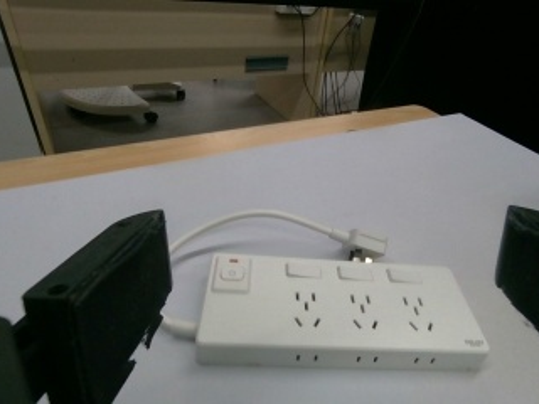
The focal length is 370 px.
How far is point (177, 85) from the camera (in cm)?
206.7
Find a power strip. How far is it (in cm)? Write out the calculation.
Pixel: (298, 312)
Edges: (205, 309), (473, 315)
Size in the image = √((473 − 205)² + (315 − 309)²) = 268 px
Actual size ≈ 21.0 cm
Depth = focal length × actual size ÷ size in the image = 370 × 21.0 ÷ 268 = 29.0 cm
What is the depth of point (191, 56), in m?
1.43
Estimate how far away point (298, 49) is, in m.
1.64
